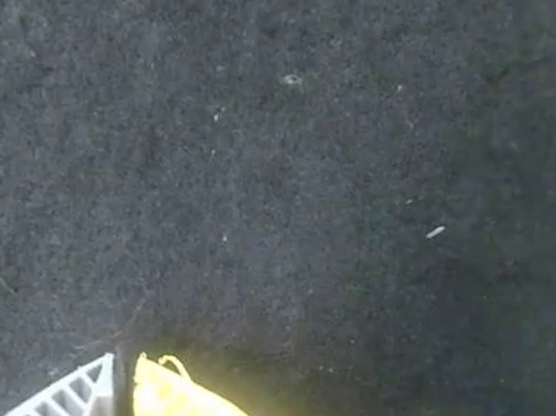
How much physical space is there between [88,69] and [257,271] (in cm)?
3.6

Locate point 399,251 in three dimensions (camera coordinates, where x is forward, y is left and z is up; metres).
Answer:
(0.095, -0.017, -0.006)

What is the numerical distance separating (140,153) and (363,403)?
0.046 meters

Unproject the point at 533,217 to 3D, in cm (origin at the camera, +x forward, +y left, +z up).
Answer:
(9.8, -3.6, -0.2)

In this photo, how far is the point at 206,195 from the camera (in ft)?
0.297

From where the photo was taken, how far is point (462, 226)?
97mm

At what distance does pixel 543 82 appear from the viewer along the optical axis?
0.101 m

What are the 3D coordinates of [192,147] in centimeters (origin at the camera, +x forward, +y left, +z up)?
(9.1, 1.2, 0.8)

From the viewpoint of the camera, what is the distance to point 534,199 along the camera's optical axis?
99mm

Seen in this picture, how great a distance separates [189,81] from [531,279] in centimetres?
5.5

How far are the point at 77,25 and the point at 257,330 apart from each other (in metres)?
0.049

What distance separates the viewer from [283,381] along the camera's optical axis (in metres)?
0.090

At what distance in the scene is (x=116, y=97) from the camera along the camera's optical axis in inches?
3.53

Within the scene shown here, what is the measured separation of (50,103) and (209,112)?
2.2 centimetres

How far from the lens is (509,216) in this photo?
0.098 m

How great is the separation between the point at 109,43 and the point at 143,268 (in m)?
0.031

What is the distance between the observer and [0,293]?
0.086 m

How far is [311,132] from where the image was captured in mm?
95
